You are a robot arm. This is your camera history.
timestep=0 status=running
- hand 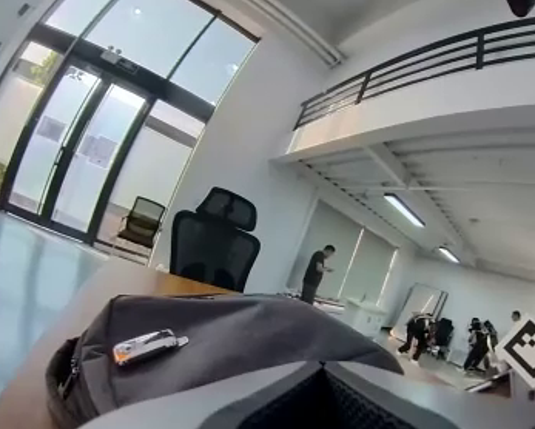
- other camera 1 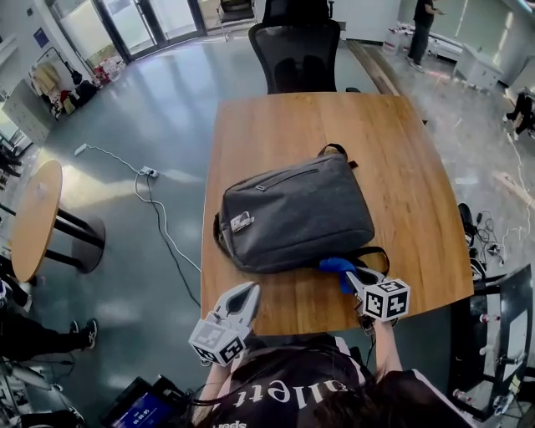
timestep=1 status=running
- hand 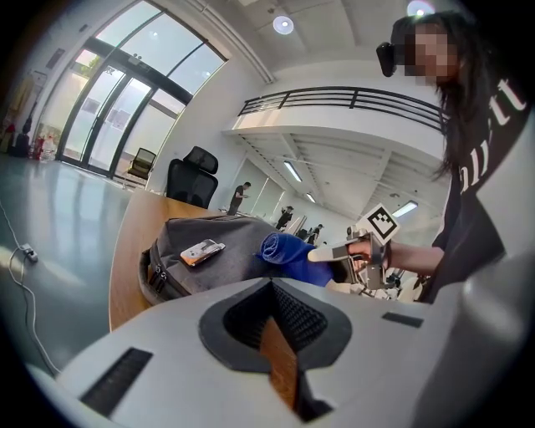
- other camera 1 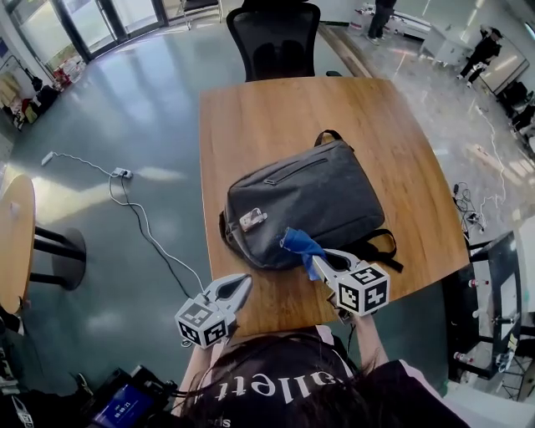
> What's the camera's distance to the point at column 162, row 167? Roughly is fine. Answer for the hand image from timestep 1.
2.5 m.
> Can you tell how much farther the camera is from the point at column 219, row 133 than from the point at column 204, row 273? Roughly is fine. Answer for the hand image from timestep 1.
3.0 m.
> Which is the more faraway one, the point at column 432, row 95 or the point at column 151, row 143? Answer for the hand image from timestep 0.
The point at column 151, row 143.
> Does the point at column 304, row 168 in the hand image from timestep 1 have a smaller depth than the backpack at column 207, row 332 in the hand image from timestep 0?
No.
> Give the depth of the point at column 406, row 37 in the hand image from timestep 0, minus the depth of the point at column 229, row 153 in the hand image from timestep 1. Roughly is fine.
-1.0 m.
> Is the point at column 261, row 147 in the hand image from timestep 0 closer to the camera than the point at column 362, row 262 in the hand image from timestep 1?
No.
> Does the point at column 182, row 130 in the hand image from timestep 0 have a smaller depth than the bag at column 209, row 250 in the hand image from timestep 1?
No.
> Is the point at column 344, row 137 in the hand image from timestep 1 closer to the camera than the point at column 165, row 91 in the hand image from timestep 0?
Yes.
